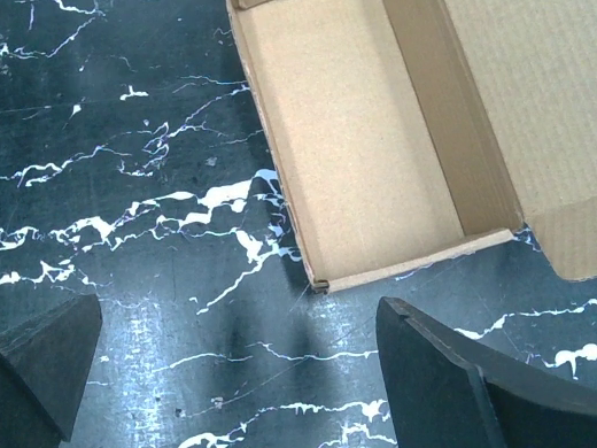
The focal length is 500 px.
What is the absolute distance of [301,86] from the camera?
0.298 m

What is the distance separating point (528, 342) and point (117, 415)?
0.226 metres

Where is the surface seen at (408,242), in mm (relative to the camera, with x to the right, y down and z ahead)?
(60, 11, 283)

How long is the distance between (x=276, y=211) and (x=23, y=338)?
7.52 inches

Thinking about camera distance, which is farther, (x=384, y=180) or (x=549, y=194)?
(x=384, y=180)

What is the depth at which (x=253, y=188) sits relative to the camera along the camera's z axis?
0.284 m

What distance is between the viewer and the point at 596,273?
0.604 feet

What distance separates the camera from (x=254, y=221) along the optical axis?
0.281 meters

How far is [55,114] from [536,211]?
0.263m

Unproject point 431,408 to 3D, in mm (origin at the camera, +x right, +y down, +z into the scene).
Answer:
(27, 38, 104)

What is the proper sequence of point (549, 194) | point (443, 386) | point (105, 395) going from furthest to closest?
point (105, 395), point (549, 194), point (443, 386)

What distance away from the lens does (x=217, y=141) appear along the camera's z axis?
0.289m

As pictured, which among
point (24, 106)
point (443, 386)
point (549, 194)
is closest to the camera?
point (443, 386)

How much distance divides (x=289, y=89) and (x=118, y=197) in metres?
0.118

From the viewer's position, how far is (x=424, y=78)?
28.9cm

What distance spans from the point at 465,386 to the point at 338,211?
0.654 ft

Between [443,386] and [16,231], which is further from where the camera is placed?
[16,231]

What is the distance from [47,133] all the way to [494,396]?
0.284 meters

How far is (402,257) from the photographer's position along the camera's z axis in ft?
0.921

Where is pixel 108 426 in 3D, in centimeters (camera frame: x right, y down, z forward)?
(-10.2, 10.9, 25.4)

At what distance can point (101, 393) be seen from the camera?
257 mm

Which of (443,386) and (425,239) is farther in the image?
(425,239)

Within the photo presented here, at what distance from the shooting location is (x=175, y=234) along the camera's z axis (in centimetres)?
27.7
